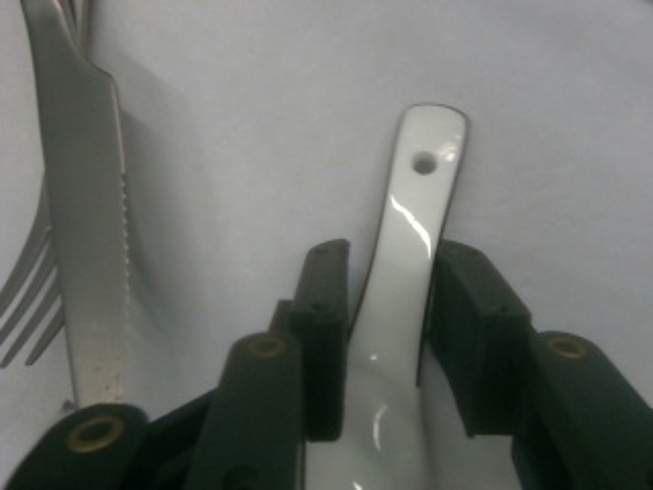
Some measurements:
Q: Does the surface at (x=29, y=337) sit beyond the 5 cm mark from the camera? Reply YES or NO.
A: YES
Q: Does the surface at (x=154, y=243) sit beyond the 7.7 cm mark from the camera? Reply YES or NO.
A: YES
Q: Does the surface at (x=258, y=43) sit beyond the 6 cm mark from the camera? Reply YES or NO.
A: YES
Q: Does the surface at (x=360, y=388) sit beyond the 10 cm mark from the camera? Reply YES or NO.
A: NO
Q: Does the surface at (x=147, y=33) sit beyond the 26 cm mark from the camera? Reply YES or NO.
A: NO
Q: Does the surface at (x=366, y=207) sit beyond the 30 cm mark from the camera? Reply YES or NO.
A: NO
